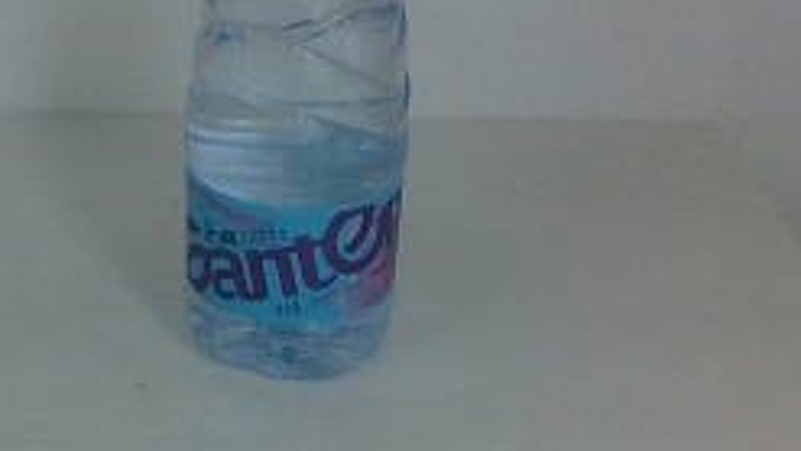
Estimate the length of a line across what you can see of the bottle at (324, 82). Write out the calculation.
True size: about 6.4 cm
Edge pixels: (189, 82), (410, 82)
Apparent size = 410 - 189 = 221 px
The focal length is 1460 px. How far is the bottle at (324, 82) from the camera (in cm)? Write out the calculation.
Distance from the camera = focal length * true size / apparent size = 1460 * 6.4 / 221 = 42.3 cm
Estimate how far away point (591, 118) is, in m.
0.64
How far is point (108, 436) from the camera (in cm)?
43.2
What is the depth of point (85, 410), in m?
0.44
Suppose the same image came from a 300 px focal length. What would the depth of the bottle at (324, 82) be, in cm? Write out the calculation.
Distance from the camera = focal length * true size / apparent size = 300 * 6.4 / 221 = 8.7 cm
